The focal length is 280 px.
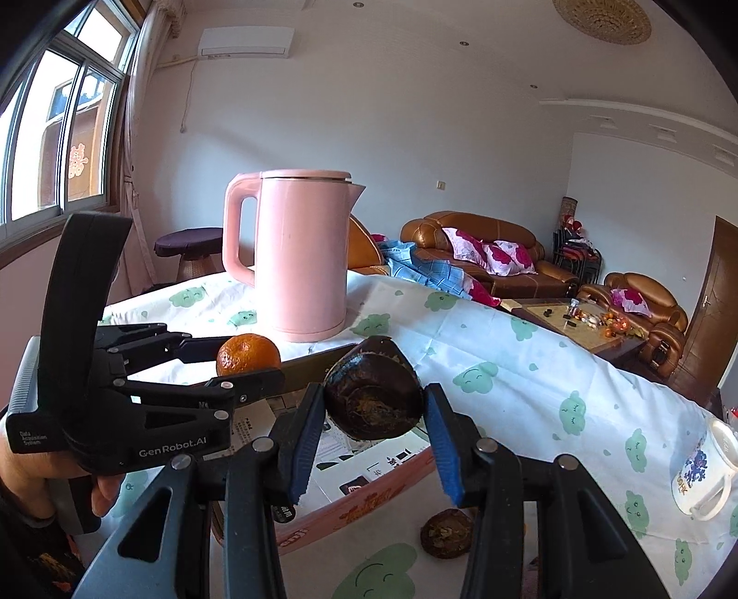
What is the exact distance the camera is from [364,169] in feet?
7.681

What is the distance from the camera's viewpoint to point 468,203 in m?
2.891

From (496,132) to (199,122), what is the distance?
3107mm

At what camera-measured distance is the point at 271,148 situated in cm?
194.1

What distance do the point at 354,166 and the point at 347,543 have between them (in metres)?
2.634

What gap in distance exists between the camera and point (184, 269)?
1645 millimetres

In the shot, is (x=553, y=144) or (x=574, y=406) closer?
(x=574, y=406)

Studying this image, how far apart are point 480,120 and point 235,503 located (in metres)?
3.542

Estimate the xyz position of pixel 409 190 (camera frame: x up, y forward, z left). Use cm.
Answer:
(124.9, 258.8, -36.2)

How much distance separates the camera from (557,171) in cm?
318.0

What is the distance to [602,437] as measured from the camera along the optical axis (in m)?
0.246

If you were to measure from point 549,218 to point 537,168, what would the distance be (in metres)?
0.823

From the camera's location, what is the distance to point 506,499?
51 millimetres

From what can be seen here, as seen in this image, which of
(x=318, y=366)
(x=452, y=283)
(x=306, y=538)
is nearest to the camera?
(x=306, y=538)

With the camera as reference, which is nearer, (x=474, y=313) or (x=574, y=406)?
(x=574, y=406)

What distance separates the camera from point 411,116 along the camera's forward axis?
7.304 feet

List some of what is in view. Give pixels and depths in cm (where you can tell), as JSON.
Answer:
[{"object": "mandarin", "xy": [247, 354], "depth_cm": 17.1}, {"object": "white mug", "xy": [705, 470]}, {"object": "dark brown wrinkled fruit", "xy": [372, 403], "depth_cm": 10.9}]

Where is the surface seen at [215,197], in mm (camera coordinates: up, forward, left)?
(992, 1935, 1305)
